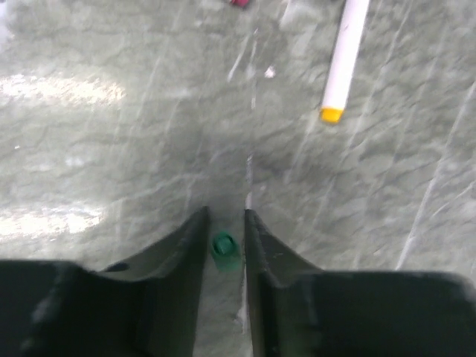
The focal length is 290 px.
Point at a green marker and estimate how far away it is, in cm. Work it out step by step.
Position in the image: (225, 249)
Endpoints: (212, 255), (239, 247)
Size in the image = sqrt((239 - 212)**2 + (255 - 247)**2) = 28 px
Actual size ~ 1.5 cm
Depth = focal length * actual size / size in the image = 290 * 1.5 / 28 = 15.5 cm
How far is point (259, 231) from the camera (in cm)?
10.9
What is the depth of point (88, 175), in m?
0.134
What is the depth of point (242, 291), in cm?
16.7
